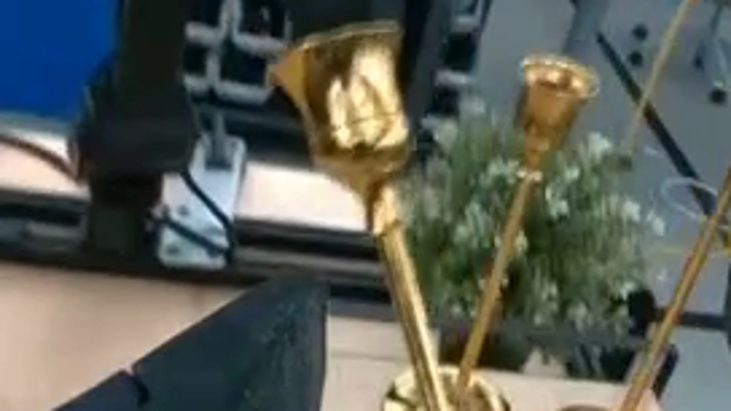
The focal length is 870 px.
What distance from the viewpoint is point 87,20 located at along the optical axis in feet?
7.290

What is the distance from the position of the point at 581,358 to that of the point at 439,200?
0.138m

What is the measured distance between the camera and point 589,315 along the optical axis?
1.824ft

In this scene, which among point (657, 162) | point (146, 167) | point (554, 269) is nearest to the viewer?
point (554, 269)

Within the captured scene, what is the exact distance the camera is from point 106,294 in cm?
69.5

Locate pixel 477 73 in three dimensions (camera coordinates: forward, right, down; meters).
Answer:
(2.728, 0.360, -0.421)

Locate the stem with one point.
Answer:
(428,382)

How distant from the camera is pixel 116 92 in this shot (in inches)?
23.70

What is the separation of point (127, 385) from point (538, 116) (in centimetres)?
27.7

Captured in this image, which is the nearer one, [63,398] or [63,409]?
[63,409]

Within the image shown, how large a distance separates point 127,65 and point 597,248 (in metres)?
0.332

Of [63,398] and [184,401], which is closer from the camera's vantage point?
[184,401]

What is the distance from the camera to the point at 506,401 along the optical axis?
44.8 centimetres

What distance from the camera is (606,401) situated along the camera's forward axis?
0.466 meters

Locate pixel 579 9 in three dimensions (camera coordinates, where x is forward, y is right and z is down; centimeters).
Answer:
(255.8, 65.1, -59.6)

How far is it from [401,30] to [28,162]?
0.681 m

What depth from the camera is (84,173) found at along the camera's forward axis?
66.1 centimetres

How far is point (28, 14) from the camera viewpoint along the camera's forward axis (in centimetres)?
222.5
